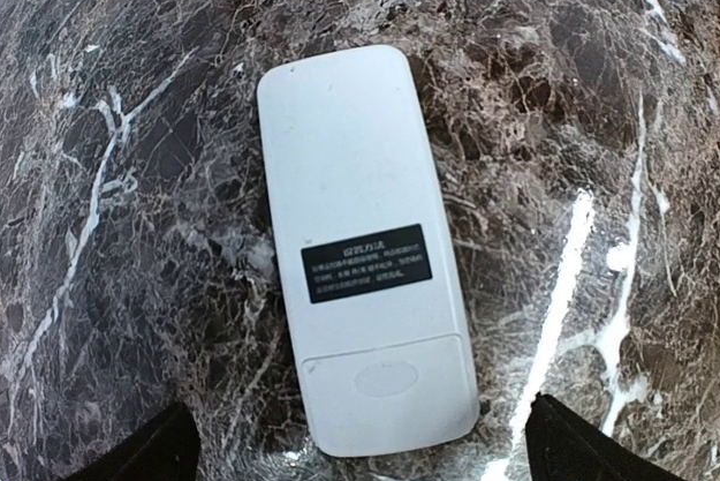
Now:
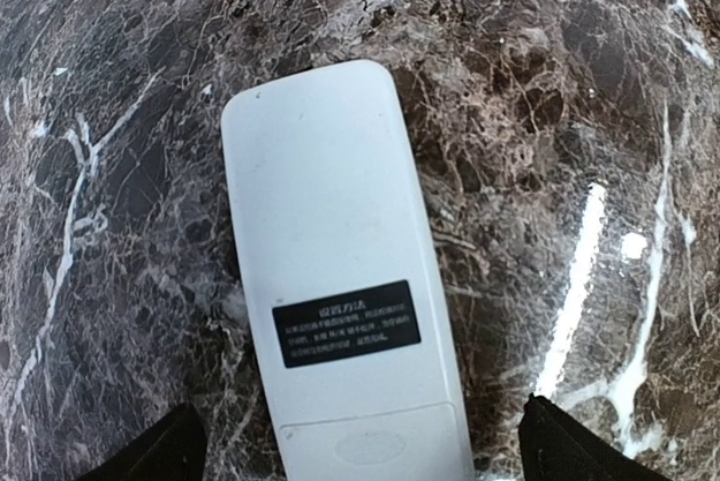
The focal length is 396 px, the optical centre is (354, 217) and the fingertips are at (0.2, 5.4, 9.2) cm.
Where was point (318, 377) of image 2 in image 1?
[341, 311]
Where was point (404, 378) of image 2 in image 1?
[418, 311]
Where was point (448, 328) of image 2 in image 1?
[455, 269]
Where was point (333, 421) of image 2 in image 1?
[353, 353]
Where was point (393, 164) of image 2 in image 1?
[408, 128]
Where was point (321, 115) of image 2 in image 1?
[347, 87]
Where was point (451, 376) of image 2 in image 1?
[458, 311]
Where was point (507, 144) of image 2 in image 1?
[502, 121]
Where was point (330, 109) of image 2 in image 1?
[354, 82]
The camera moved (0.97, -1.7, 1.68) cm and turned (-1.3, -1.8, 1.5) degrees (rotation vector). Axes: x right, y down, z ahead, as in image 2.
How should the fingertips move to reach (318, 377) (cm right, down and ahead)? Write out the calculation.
In image 1: (341, 311)
Lens distortion: too large to triangulate
Depth ≈ 9.8 cm
Right of the camera ≈ -0.9 cm
Down from the camera ≈ 4.2 cm
Offset = (right, down, depth) − fingertips = (-0.9, 4.2, 9.8) − (0.2, 5.4, 9.2) = (-1.1, -1.2, 0.6) cm
Between the fingers? maybe
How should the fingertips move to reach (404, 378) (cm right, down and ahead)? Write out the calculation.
In image 1: (418, 311)
Lens distortion: too large to triangulate
Depth ≈ 9.6 cm
Right of the camera ≈ 1.3 cm
Down from the camera ≈ 4.1 cm
Offset = (right, down, depth) − fingertips = (1.3, 4.1, 9.6) − (0.2, 5.4, 9.2) = (1.1, -1.3, 0.4) cm
Between the fingers? maybe
